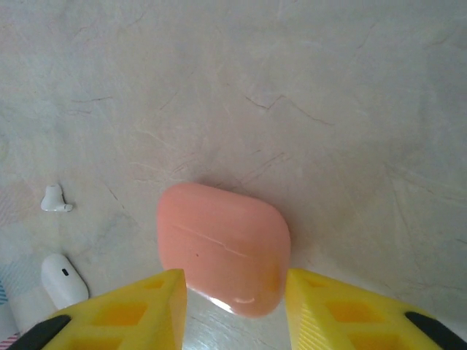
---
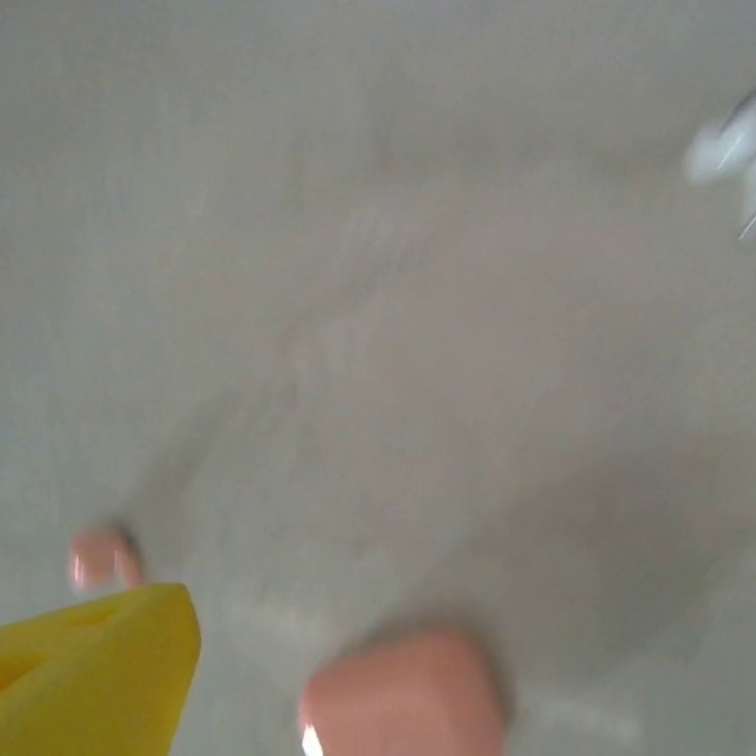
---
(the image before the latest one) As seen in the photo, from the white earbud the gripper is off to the right.
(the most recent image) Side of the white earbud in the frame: right.
